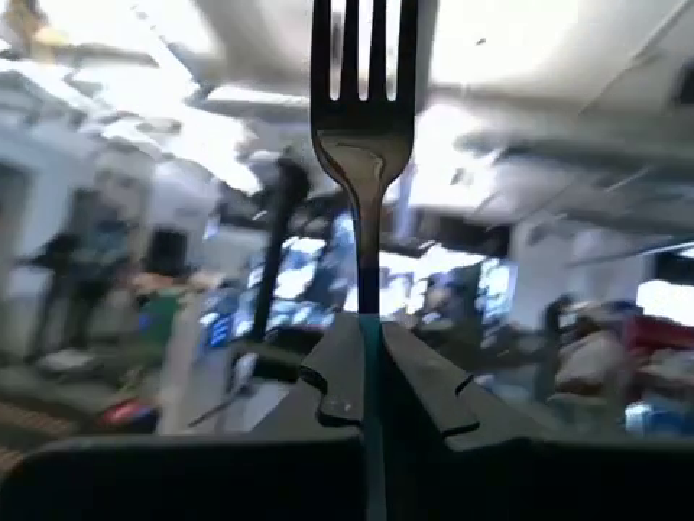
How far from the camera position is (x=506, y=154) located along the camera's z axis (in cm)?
413.8

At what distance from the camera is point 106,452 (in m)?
0.035

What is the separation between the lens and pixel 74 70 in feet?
13.164

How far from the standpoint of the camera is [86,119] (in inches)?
176.11

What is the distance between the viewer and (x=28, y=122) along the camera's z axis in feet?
14.083

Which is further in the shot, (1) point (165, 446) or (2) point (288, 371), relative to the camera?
(2) point (288, 371)

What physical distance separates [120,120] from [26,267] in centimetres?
164.2

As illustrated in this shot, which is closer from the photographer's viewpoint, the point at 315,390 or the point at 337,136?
the point at 315,390

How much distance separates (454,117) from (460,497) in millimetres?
4166

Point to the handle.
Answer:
(367, 326)

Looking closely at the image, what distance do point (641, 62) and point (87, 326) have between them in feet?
15.152

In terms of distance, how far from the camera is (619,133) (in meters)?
3.719

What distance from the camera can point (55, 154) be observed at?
14.184 feet

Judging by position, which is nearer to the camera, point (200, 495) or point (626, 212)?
point (200, 495)

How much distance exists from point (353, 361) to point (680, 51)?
3685 mm

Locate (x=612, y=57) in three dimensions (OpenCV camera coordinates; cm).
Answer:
(170.3, -130.7, 307.1)

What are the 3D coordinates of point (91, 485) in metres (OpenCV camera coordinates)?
(-0.020, 0.017, 0.035)

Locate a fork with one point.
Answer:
(363,122)

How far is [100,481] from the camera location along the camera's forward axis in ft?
0.114
